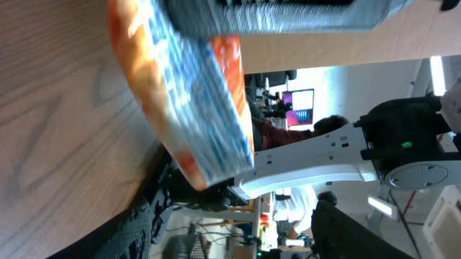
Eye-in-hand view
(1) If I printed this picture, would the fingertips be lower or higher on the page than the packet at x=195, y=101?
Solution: Lower.
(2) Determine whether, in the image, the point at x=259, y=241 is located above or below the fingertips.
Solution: Below.
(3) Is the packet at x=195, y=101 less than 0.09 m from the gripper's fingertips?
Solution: Yep.
